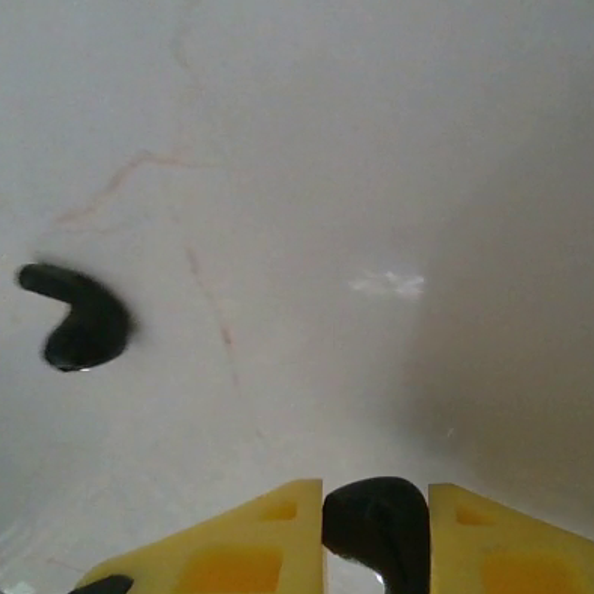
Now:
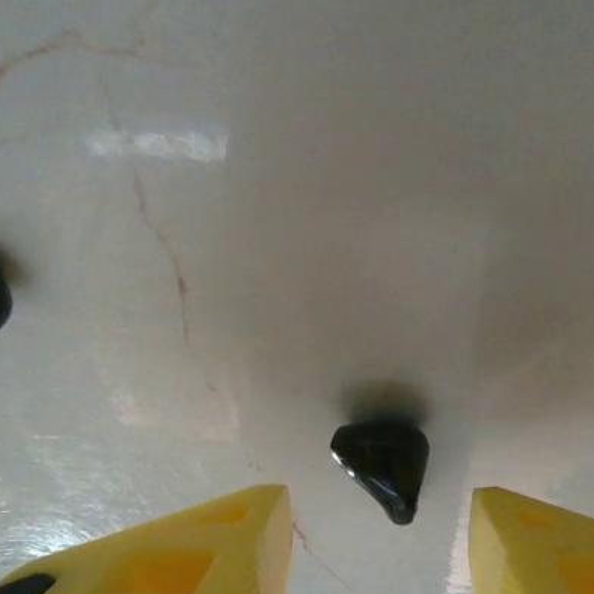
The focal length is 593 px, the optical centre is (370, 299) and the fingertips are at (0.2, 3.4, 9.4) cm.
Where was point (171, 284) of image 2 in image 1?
[219, 332]
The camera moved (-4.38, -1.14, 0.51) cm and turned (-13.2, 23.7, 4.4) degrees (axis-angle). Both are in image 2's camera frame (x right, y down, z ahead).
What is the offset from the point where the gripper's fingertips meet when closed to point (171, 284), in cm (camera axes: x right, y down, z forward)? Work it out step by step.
Match in image 1: (219, 332)
Lens distortion: small
Corrected for the turn = (219, 332) rotated by (13.2, -23.7, -4.4) degrees = (-100, 210)
Parallax in x = -100 - 171 = -271 px
Pixels from centre = -100 - 370 = -470 px
Depth = (focal length * move right - pixels from centre * move ahead) / parallax = (593 * (-4.38) - (-470) * 0.51) / (-271) = (-2597.34 - (-239.7)) / (-271) = -2357.64 / (-271) = 8.7 cm
Right of the camera = (x - centre x) * depth / focal length = (171 - 370) * 8.7 / 593 = -2.9 cm
Down from the camera = (y - centre y) * depth / focal length = (284 - 299) * 8.7 / 593 = -0.2 cm
Offset = (right, down, depth) - fingertips = (-2.9, -0.2, 8.7) - (0.2, 3.4, 9.4) = (-3.1, -3.6, -0.7) cm
Between the fingers? no
